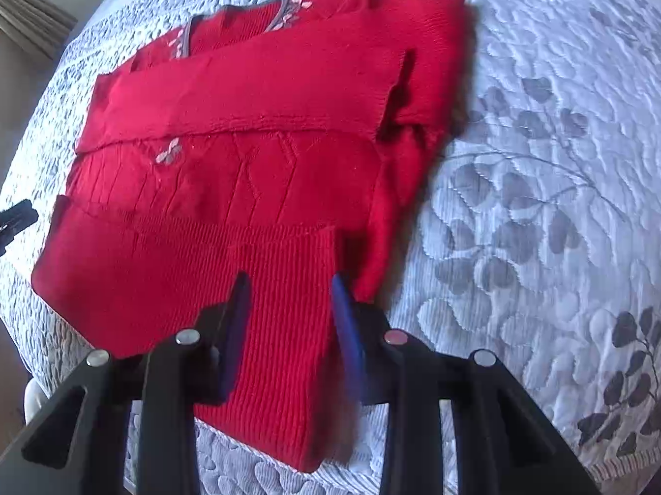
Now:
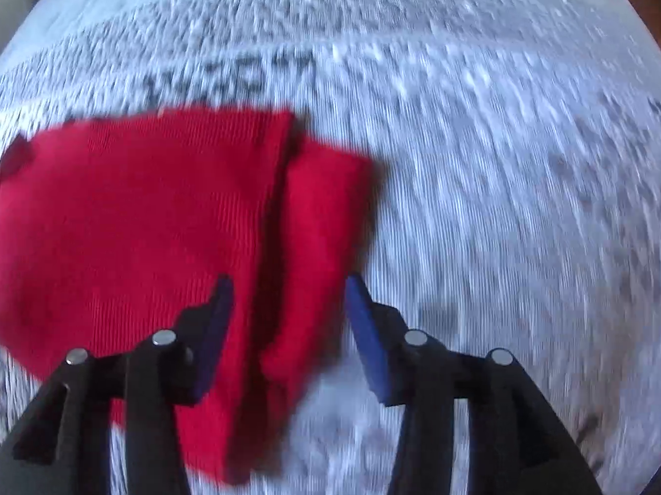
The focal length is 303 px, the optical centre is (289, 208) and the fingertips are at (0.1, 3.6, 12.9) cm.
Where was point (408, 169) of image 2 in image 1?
[492, 9]
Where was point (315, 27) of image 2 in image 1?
out of view
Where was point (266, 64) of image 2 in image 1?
out of view
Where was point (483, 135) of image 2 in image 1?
out of view
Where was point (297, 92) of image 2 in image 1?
out of view
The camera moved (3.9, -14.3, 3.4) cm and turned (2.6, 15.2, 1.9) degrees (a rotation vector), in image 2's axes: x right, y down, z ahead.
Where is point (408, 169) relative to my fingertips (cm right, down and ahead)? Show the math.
Same point in image 1: (492, 9)
Lens distortion: too large to triangulate
Depth by eye ≈ 18.6 cm
Right of the camera ≈ 7.8 cm
Down from the camera ≈ -2.6 cm
Offset = (right, down, depth) - fingertips = (7.8, -2.6, 18.6) - (0.1, 3.6, 12.9) = (7.7, -6.2, 5.7) cm
Between the fingers? no
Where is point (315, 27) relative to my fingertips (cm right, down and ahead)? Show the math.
Same point in image 1: out of view, so can't triangulate
Depth by eye ≈ 25.4 cm
Right of the camera ≈ 2.5 cm
Down from the camera ≈ -17.5 cm
Offset = (right, down, depth) - fingertips = (2.5, -17.5, 25.4) - (0.1, 3.6, 12.9) = (2.4, -21.1, 12.5) cm
Between the fingers? no
